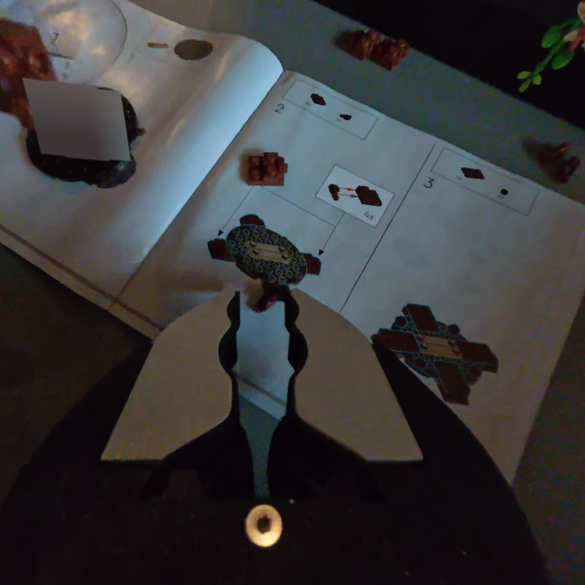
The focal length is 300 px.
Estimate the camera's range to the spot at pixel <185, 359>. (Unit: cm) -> 8.3 centimeters.
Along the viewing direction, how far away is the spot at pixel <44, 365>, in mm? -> 136 millimeters.
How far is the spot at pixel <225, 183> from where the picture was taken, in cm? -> 17.2 centimeters.
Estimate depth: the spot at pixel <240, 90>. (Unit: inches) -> 7.3 inches.
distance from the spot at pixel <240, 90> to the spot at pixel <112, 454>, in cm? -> 19.8 centimeters.
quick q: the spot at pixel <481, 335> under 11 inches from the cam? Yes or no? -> Yes.
